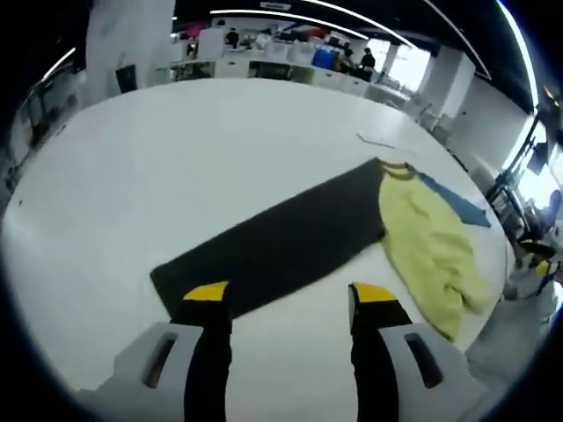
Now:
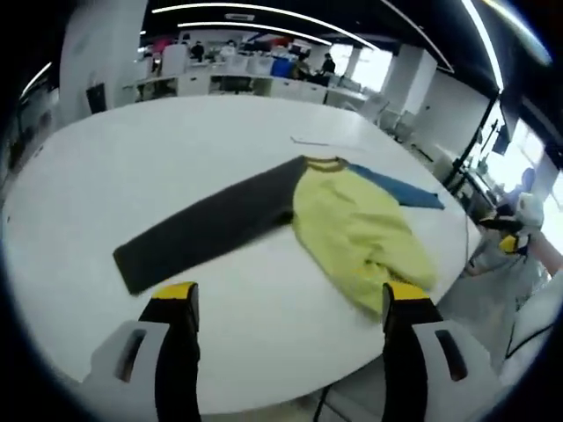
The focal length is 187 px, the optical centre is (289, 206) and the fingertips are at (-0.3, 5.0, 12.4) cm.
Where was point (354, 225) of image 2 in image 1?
[433, 245]
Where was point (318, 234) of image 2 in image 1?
[405, 254]
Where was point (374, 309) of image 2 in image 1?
[449, 336]
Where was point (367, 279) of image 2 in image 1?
[448, 306]
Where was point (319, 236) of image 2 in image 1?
[406, 256]
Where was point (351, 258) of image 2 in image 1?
[433, 281]
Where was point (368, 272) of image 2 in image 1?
[447, 298]
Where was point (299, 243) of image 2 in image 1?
[389, 263]
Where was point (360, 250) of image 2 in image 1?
[440, 273]
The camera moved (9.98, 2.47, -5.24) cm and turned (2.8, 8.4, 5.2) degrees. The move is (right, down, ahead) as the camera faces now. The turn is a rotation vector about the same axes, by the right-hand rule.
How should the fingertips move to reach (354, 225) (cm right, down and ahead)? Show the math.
Match in image 1: (433, 245)
Lens distortion: too large to triangulate
Depth ≈ 33.4 cm
Right of the camera ≈ 12.2 cm
Down from the camera ≈ 3.6 cm
From the fingertips = (right, down, depth) - fingertips = (12.2, 3.6, 33.4) - (-0.3, 5.0, 12.4) = (12.5, -1.4, 21.0) cm
Between the fingers? no
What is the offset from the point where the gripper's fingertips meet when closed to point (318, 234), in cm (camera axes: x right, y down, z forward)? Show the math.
Match in image 1: (405, 254)
Lens distortion: too large to triangulate
Depth ≈ 30.2 cm
Right of the camera ≈ 4.9 cm
Down from the camera ≈ 4.6 cm
From the fingertips = (right, down, depth) - fingertips = (4.9, 4.6, 30.2) - (-0.3, 5.0, 12.4) = (5.2, -0.4, 17.8) cm
Between the fingers? no
